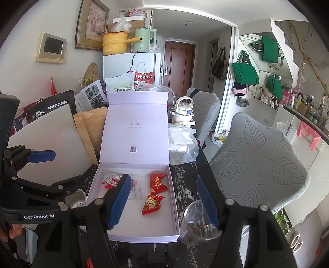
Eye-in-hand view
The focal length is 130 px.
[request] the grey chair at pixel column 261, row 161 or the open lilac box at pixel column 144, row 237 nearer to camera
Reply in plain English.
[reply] Comparing how far the grey chair at pixel column 261, row 161 and the open lilac box at pixel column 144, row 237 are from the camera, the nearer is the open lilac box.
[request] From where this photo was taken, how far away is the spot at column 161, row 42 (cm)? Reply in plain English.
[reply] In camera coordinates, the spot at column 161, row 42 has a depth of 286.3 cm.
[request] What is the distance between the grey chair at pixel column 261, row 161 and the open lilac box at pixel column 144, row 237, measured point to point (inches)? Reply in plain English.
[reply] A string stretched from the grey chair at pixel column 261, row 161 to the open lilac box at pixel column 144, row 237 would measure 17.6 in.
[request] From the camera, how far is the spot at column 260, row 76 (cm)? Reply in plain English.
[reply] The spot at column 260, row 76 has a depth from the camera of 148.8 cm.
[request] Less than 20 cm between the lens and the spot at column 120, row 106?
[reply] No.
